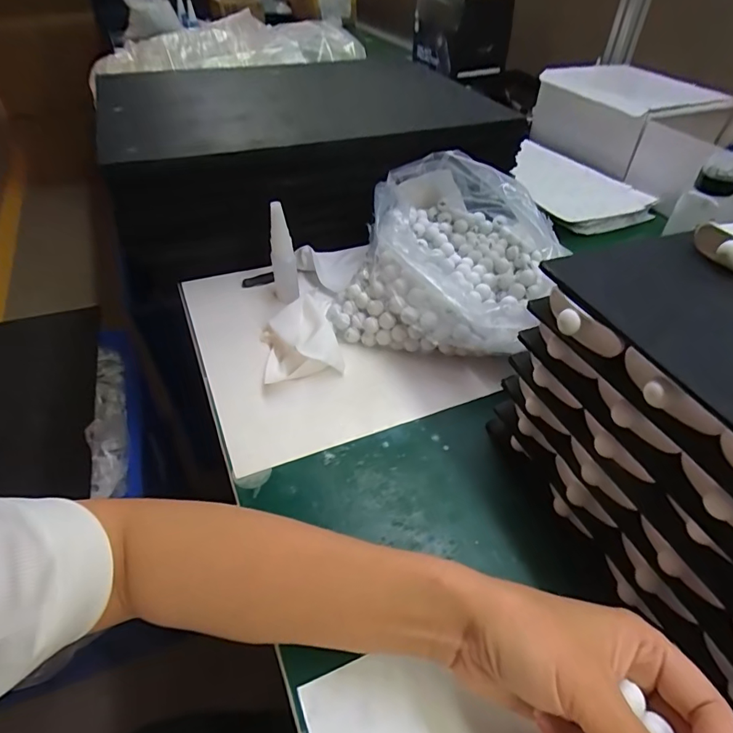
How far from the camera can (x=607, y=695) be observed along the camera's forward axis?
0.189 m

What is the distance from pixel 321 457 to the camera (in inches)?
14.92

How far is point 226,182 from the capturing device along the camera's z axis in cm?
48.6

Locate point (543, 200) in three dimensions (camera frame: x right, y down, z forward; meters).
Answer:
(0.255, -0.239, 0.681)

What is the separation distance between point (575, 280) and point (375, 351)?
22.2 centimetres

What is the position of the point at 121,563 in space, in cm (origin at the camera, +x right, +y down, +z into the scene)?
(-14.2, 11.4, 27.4)

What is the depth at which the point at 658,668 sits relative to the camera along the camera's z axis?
0.211 m

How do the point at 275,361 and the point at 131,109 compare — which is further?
the point at 131,109

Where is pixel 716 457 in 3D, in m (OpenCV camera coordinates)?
(0.165, 0.043, 0.223)

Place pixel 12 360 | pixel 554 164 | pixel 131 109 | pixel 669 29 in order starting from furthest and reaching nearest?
pixel 669 29, pixel 12 360, pixel 554 164, pixel 131 109

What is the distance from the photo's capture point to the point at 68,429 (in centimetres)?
95.3

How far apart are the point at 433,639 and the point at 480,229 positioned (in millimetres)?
457

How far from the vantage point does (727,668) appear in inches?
9.52

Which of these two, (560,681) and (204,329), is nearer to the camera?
(560,681)

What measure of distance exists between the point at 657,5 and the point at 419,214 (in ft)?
3.903

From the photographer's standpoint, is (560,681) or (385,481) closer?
(560,681)

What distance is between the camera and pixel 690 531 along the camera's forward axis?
0.245 m

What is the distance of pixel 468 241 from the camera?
21.15 inches

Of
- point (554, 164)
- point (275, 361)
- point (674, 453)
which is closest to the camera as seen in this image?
point (674, 453)

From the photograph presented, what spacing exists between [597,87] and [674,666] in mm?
946

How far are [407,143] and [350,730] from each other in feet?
1.740

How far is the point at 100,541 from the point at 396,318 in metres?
0.295

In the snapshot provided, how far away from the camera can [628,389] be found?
26.0cm
